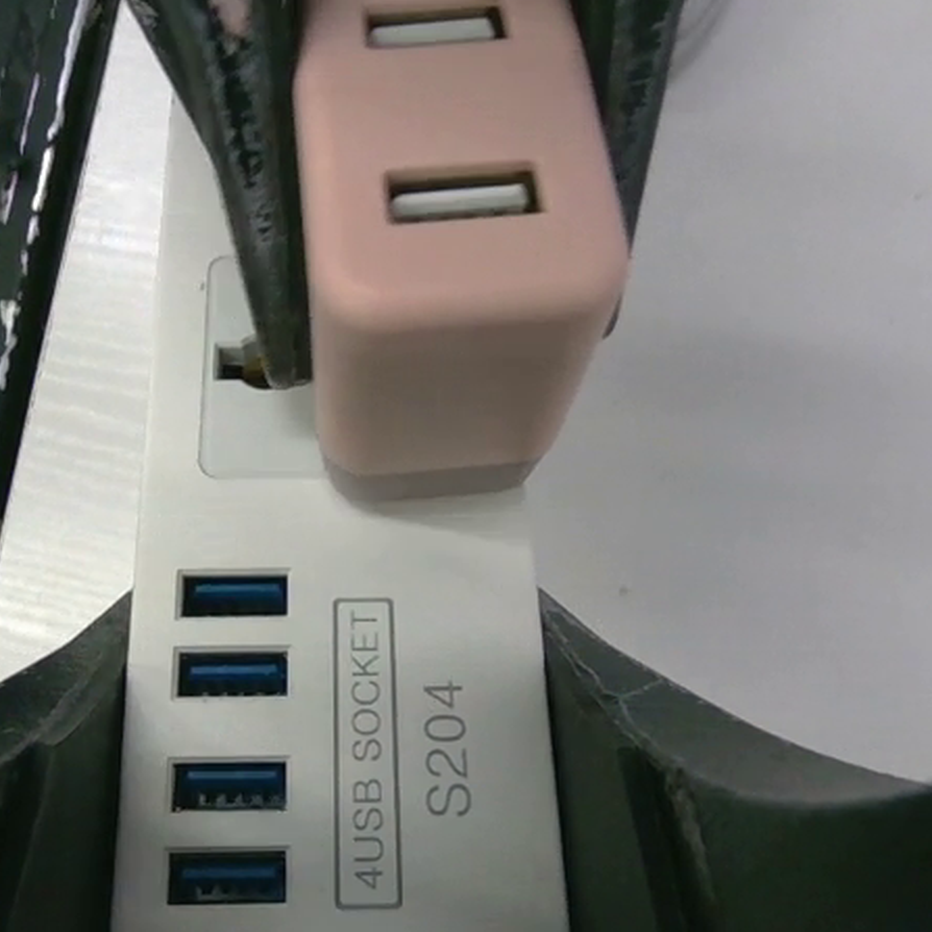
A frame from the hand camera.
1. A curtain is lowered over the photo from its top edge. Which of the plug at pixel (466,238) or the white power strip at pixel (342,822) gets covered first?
the plug
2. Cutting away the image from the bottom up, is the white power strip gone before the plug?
yes
